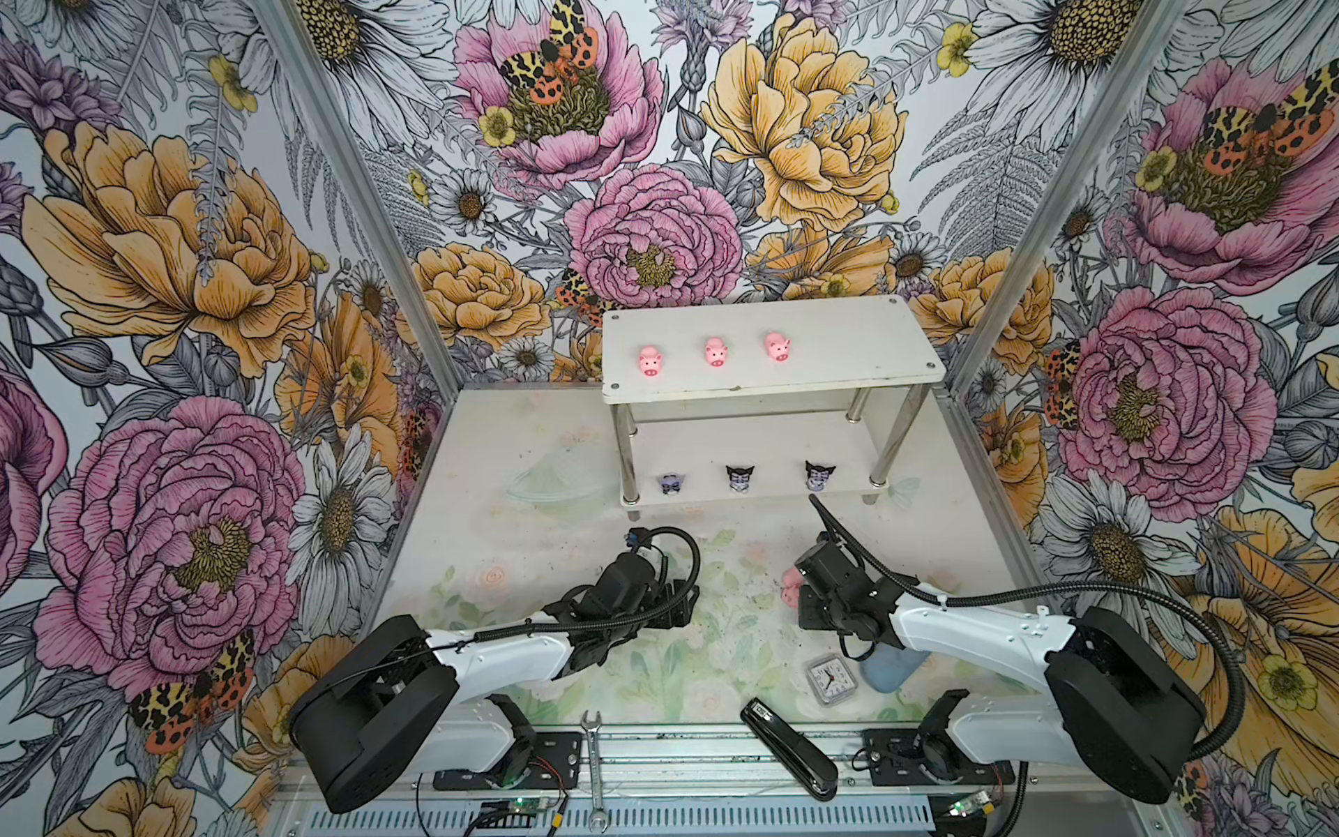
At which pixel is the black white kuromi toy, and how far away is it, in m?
(739, 477), 0.937 m
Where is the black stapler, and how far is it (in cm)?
(800, 759), 70.6 cm
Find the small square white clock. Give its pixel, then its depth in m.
(833, 679), 0.807 m
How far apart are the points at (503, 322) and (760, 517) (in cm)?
66.9
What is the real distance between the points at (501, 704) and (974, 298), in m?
1.130
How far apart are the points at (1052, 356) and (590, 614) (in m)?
0.927
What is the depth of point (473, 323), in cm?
112.2
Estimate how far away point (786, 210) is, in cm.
95.6
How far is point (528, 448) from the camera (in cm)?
111.3
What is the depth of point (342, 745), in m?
0.418
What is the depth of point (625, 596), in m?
0.680
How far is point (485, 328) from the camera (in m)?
1.140
